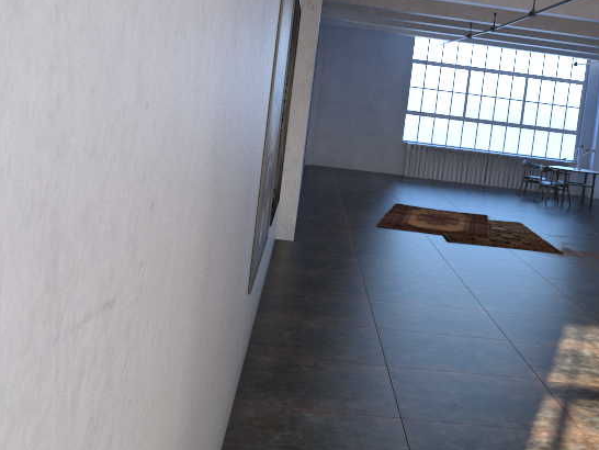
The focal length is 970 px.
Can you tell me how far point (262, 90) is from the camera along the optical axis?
4.86m

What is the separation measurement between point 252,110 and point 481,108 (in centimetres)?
2123

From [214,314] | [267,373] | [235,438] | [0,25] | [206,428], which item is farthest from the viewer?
[267,373]

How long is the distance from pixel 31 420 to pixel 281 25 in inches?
204

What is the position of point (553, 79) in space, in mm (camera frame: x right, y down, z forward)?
(6588, -3781, 24604)

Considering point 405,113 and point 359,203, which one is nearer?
point 359,203

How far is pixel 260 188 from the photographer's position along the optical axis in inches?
229

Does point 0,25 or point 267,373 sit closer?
point 0,25

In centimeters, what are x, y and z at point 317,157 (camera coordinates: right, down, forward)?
(47, -172, 2486)

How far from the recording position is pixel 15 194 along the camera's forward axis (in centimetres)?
89

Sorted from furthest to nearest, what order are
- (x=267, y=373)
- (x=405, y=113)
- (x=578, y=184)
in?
(x=405, y=113)
(x=578, y=184)
(x=267, y=373)

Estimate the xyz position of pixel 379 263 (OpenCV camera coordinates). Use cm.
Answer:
(90, 44, 1098)

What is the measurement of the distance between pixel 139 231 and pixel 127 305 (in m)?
0.12

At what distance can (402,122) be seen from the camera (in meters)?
24.7

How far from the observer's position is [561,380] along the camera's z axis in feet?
22.5

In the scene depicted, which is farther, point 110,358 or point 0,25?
point 110,358

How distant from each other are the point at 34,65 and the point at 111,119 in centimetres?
36

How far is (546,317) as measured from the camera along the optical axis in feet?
29.4

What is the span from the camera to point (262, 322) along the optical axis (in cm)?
773

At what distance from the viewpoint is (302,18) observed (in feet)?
38.2

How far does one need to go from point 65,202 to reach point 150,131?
52 cm

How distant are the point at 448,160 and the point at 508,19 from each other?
7795 mm

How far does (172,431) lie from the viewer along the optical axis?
2.50m
